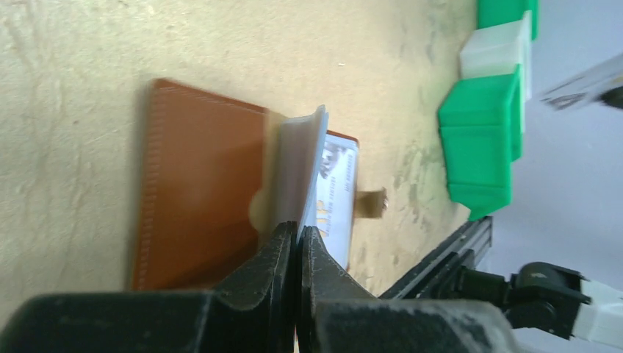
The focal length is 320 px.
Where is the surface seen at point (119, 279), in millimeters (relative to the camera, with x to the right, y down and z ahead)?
(-76, 40, 122)

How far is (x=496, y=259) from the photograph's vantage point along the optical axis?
721 mm

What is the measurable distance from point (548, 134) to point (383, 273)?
0.55 m

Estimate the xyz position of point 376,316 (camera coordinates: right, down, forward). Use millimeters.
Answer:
(6, 14, 32)

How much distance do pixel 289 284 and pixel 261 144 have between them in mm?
101

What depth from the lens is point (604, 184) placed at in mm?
590

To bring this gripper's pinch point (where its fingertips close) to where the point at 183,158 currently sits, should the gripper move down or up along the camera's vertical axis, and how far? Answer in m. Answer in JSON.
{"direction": "up", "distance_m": 0.033}

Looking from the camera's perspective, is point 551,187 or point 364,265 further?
point 551,187

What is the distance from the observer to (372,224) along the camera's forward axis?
0.28 metres

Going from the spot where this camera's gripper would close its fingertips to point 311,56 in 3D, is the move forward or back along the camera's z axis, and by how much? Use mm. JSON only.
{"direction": "forward", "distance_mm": 56}

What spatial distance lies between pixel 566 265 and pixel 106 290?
2.622 ft

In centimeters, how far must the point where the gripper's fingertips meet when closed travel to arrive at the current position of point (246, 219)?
3.2

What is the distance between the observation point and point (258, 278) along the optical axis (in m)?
0.08

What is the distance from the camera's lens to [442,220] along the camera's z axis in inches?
17.63

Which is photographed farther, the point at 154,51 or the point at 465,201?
the point at 465,201

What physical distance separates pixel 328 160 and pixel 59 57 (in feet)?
0.45

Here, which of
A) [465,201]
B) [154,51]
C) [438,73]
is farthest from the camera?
[465,201]

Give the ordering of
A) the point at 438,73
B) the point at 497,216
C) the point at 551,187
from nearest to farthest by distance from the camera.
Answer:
the point at 438,73 → the point at 551,187 → the point at 497,216

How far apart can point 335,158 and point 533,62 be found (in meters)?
0.65

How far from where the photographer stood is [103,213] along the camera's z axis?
0.12 m

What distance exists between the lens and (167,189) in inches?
5.14

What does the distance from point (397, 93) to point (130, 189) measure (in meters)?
0.25

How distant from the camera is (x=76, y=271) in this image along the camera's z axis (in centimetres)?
11.1

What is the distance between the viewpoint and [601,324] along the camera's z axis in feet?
1.19

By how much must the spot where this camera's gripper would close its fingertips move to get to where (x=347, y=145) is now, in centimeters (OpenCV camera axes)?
(2.9, -4.6, 6.8)

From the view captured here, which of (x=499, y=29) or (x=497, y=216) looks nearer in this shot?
(x=499, y=29)

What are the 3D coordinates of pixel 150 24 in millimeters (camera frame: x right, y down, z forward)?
(-66, -61, 125)
